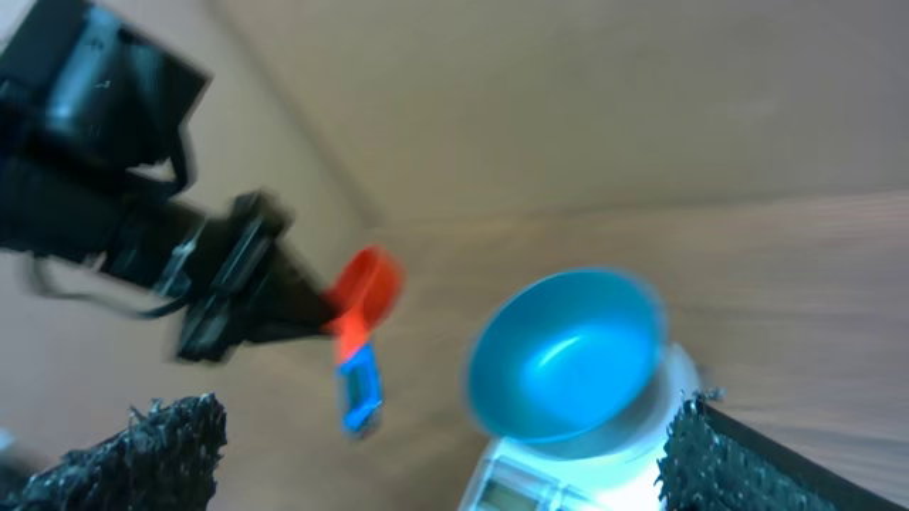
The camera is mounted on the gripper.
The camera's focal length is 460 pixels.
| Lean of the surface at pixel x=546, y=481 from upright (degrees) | 84 |
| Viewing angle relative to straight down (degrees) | 63 |
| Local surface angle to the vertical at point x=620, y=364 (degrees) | 78 |
